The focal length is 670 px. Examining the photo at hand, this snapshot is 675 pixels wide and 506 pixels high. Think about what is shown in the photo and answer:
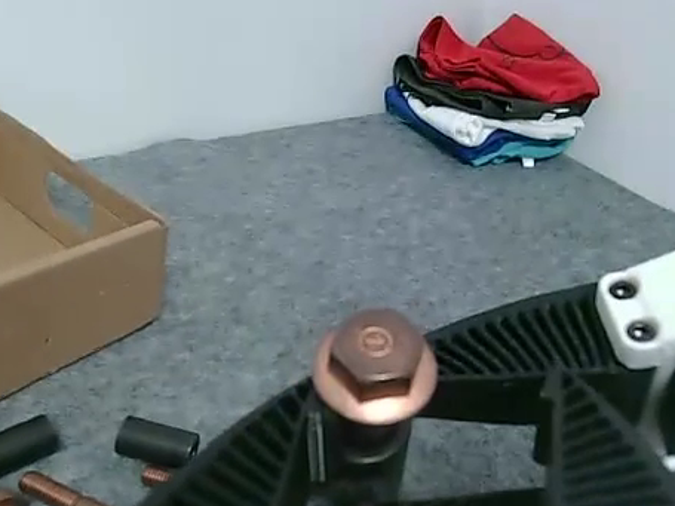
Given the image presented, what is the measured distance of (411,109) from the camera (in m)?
0.70

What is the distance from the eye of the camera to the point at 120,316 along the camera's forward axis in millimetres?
365

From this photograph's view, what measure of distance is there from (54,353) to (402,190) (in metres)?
0.35

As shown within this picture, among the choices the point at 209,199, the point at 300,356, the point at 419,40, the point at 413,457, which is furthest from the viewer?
the point at 419,40

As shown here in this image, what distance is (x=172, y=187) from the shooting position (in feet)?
1.76

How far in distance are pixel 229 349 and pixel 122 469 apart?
0.10 m

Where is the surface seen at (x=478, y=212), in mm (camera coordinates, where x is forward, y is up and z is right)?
(596, 36, 127)

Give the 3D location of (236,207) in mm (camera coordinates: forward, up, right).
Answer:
(529, 36, -78)

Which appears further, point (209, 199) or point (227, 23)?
point (227, 23)

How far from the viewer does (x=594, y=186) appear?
69.7 centimetres

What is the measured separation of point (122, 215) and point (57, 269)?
0.08 metres

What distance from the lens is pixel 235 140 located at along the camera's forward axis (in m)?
0.63

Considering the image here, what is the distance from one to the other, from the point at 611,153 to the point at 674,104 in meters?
0.08

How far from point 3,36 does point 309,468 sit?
46.4cm

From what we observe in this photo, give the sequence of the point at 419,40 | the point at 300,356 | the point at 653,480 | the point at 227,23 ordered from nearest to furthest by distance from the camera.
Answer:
the point at 653,480
the point at 300,356
the point at 227,23
the point at 419,40

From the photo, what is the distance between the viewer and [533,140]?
2.316ft

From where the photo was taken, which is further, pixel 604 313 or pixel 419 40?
pixel 419 40

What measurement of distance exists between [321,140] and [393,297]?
253mm

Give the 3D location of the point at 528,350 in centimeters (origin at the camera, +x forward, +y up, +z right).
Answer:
(14.8, -2.2, 4.3)

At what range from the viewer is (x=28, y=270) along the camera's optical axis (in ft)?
1.01

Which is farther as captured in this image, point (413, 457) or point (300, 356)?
point (300, 356)

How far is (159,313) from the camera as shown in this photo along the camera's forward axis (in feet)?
1.33

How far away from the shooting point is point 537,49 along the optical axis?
0.73 meters
